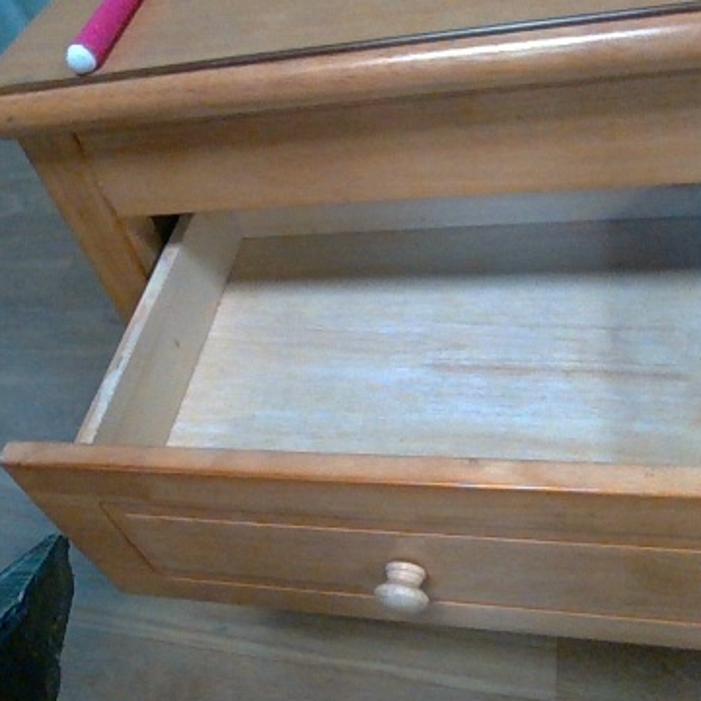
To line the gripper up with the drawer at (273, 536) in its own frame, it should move 26 mm to the left and 169 mm down.
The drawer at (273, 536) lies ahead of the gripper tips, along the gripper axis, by 195 mm.
